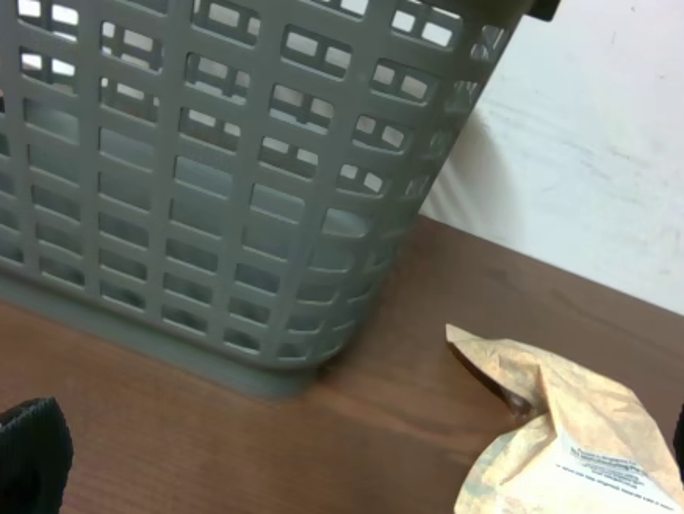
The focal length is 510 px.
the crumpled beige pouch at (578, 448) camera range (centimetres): 27.9
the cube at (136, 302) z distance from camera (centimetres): No cube visible
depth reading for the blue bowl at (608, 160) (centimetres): Can't see any blue bowl
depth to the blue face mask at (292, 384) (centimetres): Not found
